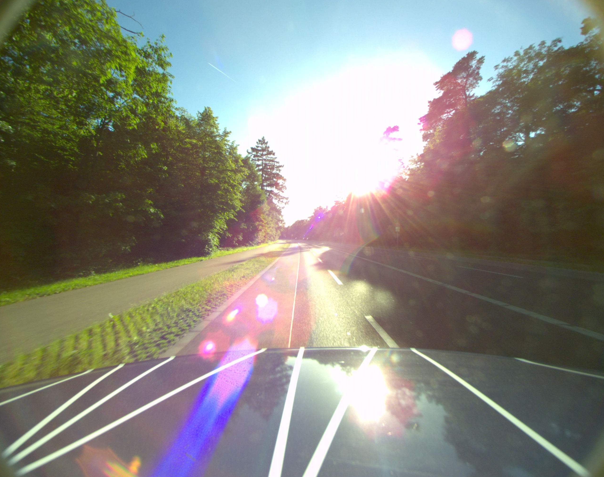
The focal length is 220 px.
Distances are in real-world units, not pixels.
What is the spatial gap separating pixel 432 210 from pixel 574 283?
17575 millimetres

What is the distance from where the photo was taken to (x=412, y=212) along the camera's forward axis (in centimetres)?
2940

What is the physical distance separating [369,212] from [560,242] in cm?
3227

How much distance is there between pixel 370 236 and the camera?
50309mm

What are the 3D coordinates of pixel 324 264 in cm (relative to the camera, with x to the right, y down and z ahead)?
(133, 155, 1270)

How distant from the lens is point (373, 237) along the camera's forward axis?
46.2m

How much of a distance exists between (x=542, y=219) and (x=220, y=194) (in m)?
23.1

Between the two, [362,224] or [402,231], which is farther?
[362,224]

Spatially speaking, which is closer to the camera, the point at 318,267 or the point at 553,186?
the point at 318,267

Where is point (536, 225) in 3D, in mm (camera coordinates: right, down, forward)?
(14743, -828, 13567)

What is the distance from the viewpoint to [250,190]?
1188 inches

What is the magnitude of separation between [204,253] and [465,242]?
24.6 metres

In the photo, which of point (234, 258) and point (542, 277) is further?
point (234, 258)

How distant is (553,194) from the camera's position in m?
12.8

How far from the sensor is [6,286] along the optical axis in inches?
271

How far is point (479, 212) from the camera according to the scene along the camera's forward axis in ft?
62.5

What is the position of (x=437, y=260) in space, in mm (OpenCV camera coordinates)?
(8164, 1322, 12998)

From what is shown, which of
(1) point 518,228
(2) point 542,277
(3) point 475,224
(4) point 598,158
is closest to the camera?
(2) point 542,277

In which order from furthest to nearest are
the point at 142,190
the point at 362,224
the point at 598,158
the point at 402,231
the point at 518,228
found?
1. the point at 362,224
2. the point at 402,231
3. the point at 518,228
4. the point at 598,158
5. the point at 142,190

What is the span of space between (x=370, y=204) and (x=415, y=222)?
19698 millimetres

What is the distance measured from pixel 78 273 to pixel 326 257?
13.9 metres

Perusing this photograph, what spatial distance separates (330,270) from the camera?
10411 millimetres

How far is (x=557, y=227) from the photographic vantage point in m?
12.5
